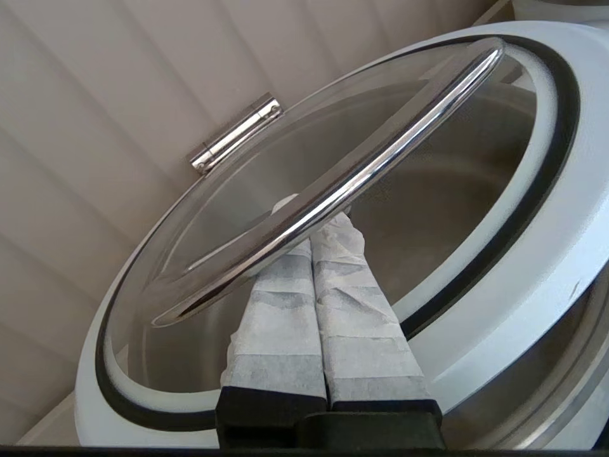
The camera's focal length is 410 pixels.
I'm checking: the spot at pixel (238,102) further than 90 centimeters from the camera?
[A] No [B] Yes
A
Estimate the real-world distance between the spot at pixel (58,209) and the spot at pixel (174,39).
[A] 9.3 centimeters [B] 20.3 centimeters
B
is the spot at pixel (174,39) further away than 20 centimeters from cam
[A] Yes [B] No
A
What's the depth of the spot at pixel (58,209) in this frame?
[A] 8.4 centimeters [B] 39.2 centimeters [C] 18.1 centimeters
B
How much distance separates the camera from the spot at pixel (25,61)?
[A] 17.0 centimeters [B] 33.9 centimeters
B
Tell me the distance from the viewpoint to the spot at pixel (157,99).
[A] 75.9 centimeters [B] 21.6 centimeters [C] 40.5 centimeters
C
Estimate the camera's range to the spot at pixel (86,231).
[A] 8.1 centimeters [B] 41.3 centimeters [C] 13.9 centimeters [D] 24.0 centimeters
B
